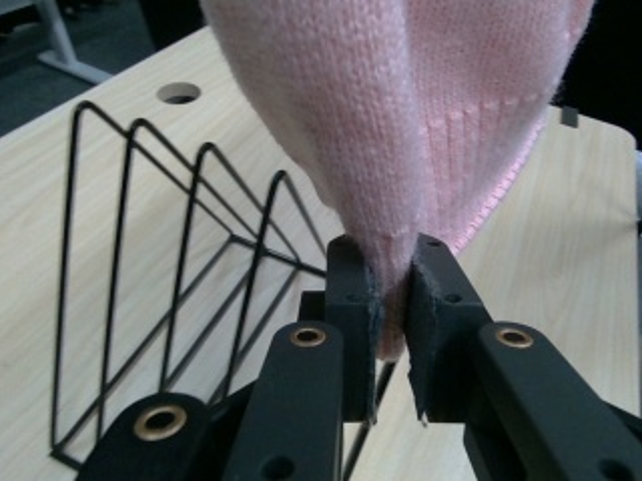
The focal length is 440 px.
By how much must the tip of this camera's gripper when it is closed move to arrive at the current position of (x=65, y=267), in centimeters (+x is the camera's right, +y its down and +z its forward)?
(-13.5, 0.5, 9.6)

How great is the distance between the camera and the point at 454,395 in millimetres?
80

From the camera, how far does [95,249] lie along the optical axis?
0.36 metres

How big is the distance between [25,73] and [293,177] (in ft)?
6.45

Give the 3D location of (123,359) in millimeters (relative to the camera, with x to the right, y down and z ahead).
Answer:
(-133, 81, 301)

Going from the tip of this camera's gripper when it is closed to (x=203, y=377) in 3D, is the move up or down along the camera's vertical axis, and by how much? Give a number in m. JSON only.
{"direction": "down", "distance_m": 0.085}

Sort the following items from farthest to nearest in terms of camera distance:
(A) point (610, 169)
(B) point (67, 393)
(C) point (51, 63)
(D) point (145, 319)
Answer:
(C) point (51, 63)
(A) point (610, 169)
(D) point (145, 319)
(B) point (67, 393)

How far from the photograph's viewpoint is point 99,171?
0.42 m

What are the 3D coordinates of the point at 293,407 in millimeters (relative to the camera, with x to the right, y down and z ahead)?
(-3, 22, 56)

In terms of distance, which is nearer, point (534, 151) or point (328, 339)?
point (328, 339)

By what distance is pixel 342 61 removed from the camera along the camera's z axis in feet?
0.22

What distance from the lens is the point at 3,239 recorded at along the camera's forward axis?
14.29 inches

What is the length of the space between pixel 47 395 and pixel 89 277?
93mm

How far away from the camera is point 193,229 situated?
0.38 m

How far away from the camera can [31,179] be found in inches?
16.18

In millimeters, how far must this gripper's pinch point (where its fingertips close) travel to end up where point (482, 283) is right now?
282

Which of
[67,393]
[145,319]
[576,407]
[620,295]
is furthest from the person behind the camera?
[620,295]

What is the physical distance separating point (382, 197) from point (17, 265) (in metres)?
0.36

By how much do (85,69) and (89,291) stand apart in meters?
1.91

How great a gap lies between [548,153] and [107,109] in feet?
1.66

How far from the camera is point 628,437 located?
0.158ft

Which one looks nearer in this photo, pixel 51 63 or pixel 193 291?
pixel 193 291

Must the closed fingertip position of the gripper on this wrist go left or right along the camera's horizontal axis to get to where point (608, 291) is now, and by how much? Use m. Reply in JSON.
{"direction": "right", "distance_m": 0.238}

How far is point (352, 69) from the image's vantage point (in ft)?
0.22

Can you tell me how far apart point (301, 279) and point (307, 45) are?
29.6 cm

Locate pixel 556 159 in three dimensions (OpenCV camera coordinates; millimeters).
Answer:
(276, -95, 493)
